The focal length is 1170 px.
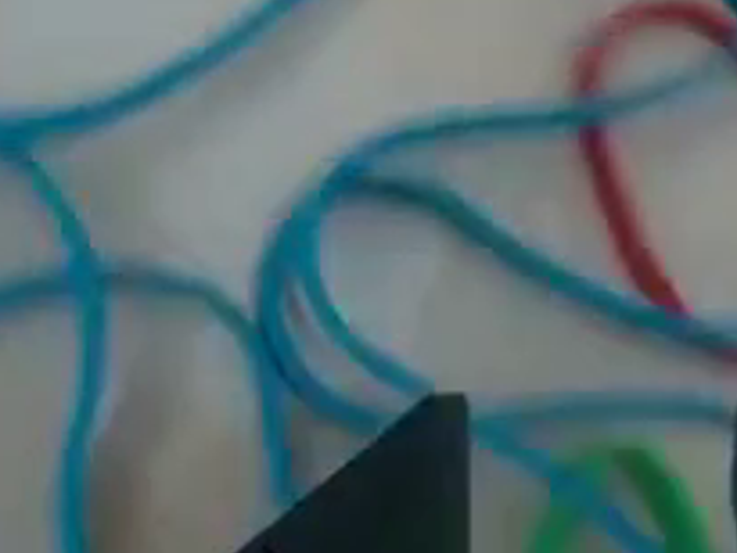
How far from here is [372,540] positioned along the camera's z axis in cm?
7.6

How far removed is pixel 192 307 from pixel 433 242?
26 mm

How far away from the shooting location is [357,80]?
126 mm

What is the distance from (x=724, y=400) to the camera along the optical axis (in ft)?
0.44

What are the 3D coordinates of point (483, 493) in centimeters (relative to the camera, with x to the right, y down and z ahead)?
(1.3, 2.3, 12.6)

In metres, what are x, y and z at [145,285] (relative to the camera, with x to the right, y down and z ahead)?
(-0.022, 0.001, 0.119)

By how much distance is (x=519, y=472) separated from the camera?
0.416 feet

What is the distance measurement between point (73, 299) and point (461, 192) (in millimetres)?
42

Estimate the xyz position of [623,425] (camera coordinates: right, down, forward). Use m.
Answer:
(0.029, 0.017, 0.130)

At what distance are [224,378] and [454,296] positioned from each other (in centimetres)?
2.6

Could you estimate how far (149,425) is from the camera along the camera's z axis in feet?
0.39

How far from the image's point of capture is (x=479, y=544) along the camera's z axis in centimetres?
12.5

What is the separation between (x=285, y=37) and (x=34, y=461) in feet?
0.16

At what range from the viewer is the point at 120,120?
120mm

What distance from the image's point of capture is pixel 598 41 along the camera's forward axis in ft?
0.44

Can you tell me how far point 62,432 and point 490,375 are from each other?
4.4 cm

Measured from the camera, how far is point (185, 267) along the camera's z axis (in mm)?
120

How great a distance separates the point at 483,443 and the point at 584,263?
2.3 cm
